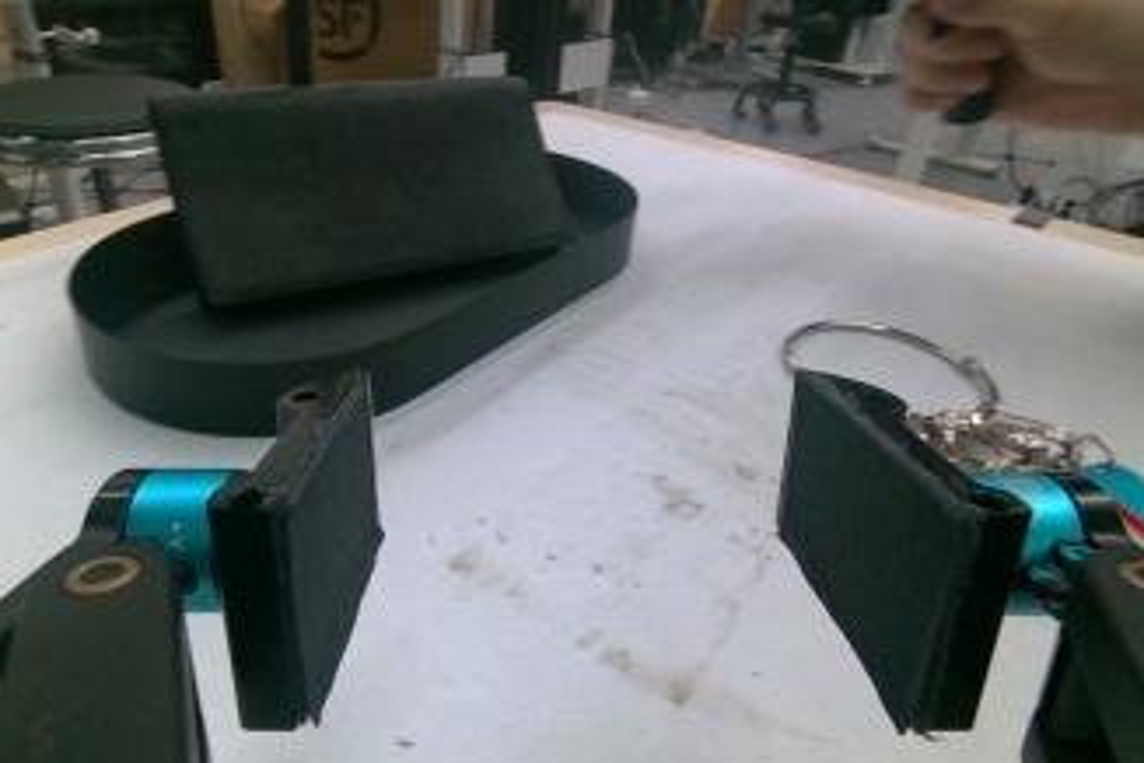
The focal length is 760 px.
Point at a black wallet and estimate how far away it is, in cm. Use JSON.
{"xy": [348, 183], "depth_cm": 34.5}
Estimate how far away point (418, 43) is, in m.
2.480
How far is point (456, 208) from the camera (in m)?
0.368
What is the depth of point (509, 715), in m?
0.181
